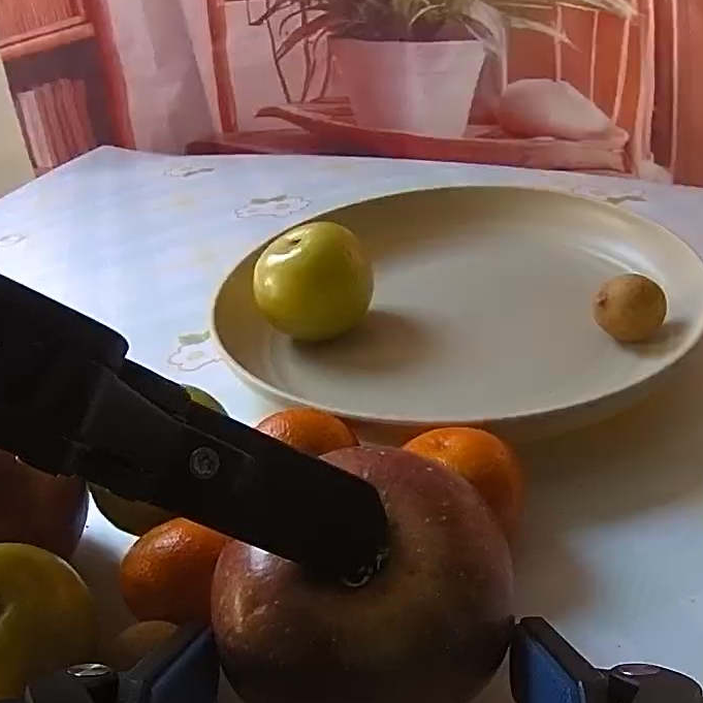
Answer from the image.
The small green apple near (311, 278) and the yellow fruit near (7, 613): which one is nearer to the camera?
yellow fruit
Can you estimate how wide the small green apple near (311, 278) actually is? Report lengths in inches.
1.8
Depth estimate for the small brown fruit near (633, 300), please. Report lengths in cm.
26.7
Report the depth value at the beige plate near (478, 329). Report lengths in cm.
29.9
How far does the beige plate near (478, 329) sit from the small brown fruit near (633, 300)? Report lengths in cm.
6.3
